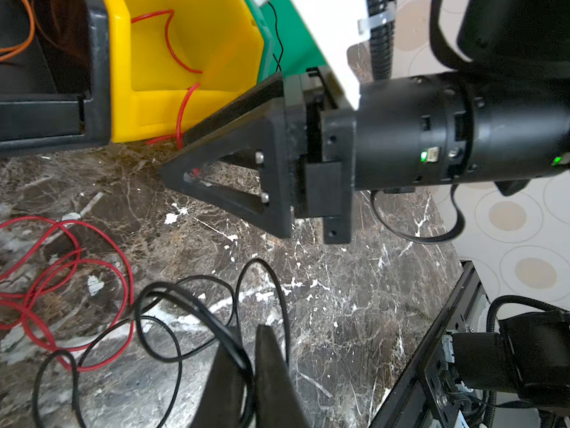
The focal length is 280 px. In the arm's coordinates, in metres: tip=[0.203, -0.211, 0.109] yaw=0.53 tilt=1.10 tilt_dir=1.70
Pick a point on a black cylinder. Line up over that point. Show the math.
Black cylinder: at (404, 125)
Spot straight below the gripper: (137, 347)
Offset right in the image ≈ 0.058 m
Offset up in the image ≈ 0.084 m
Image right, in the arm's axes = (cos(yaw), sin(yaw)) = (cos(0.53), sin(0.53)) = (0.863, 0.506)
Image up, in the arm's axes = (-sin(yaw), cos(yaw)) = (-0.506, 0.863)
Move = offset right × image right + offset up × image up = 0.058 × (0.863, 0.506) + 0.084 × (-0.506, 0.863) = (0.008, 0.102) m
Goal = tip + move = (0.203, -0.211) + (0.008, 0.102) = (0.211, -0.109) m
Length of the move = √(0.008² + 0.102²) = 0.102 m
Lined up before the move (within 0.02 m)? 0.102 ≥ 0.02, so no
